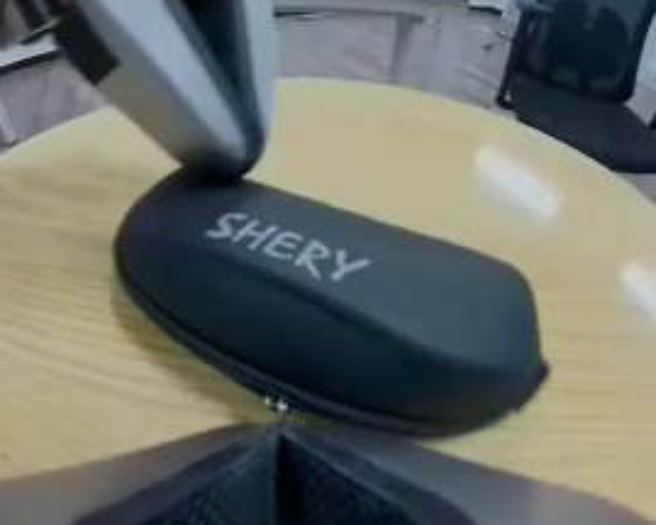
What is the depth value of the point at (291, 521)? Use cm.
9.8 centimeters

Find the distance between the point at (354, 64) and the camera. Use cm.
232.5 centimeters

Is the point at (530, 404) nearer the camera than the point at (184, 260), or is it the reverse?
the point at (184, 260)

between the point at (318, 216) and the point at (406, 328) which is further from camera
the point at (318, 216)

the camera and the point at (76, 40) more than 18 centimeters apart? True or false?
false

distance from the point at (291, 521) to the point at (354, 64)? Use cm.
265.3 centimeters

